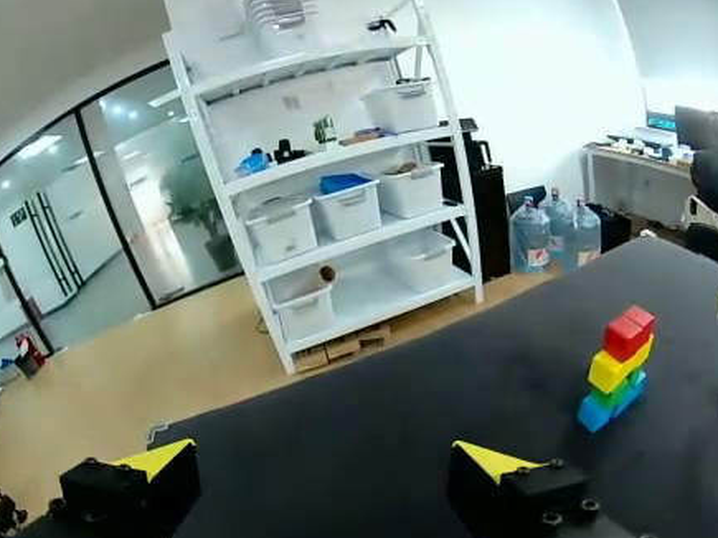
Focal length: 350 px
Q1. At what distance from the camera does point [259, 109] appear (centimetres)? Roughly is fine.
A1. Approx. 169 cm.

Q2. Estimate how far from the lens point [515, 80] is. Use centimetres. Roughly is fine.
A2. Approx. 203 cm.

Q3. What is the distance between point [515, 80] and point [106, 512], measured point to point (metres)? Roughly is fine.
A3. Approx. 2.71 m.

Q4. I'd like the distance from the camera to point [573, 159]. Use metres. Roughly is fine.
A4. Approx. 2.35 m.

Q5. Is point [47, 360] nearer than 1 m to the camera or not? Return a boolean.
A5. False

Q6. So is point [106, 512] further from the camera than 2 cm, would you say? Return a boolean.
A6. True

